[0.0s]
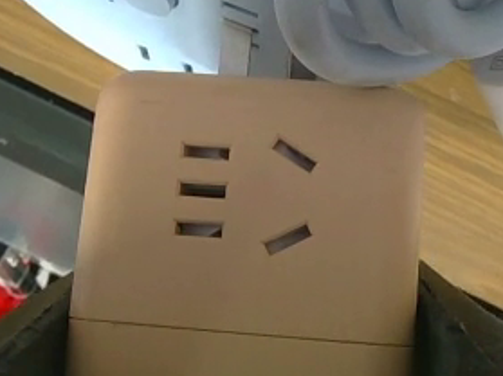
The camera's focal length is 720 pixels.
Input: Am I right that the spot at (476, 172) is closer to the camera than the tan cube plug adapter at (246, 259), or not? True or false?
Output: false
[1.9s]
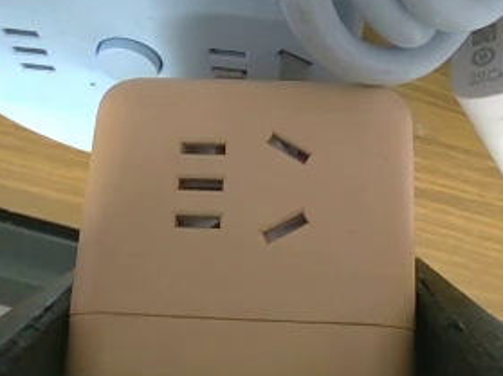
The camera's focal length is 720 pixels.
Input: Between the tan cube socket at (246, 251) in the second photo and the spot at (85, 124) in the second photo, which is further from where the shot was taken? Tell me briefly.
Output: Probably the spot at (85, 124) in the second photo.
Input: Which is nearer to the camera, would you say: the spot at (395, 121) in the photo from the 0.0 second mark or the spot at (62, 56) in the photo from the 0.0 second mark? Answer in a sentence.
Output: The spot at (395, 121) in the photo from the 0.0 second mark is the nearer one.
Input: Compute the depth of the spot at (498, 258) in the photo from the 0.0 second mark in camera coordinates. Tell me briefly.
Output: Looks like 28.9cm.
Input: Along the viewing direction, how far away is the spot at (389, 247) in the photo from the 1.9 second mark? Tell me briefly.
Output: 11.6cm from the camera.
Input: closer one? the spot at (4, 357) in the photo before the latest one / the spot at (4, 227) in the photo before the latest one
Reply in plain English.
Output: the spot at (4, 357) in the photo before the latest one
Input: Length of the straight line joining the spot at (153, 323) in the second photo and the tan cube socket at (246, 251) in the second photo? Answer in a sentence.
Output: It's about 1.9cm.
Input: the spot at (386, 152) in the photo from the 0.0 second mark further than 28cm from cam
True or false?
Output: false
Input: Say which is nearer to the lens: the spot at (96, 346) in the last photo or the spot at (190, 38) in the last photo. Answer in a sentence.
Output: The closer one is the spot at (96, 346) in the last photo.
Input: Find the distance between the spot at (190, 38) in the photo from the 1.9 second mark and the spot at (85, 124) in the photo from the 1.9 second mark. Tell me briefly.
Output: About 4.9cm, straight-line.
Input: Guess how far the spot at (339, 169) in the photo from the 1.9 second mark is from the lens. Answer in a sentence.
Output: The camera is 11.9cm from the spot at (339, 169) in the photo from the 1.9 second mark.
